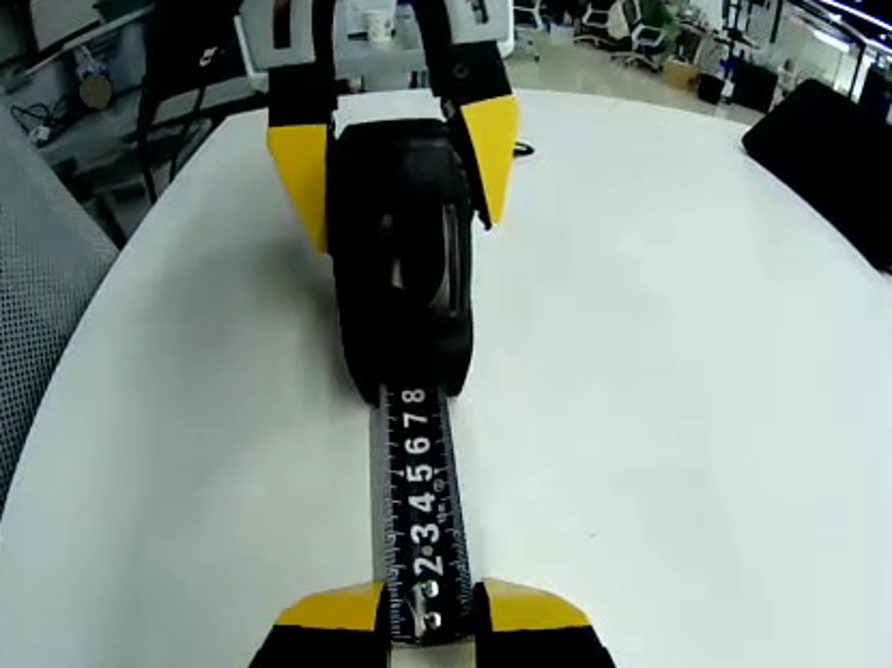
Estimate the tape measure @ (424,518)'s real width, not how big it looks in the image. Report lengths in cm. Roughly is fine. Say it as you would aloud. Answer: Two centimetres.
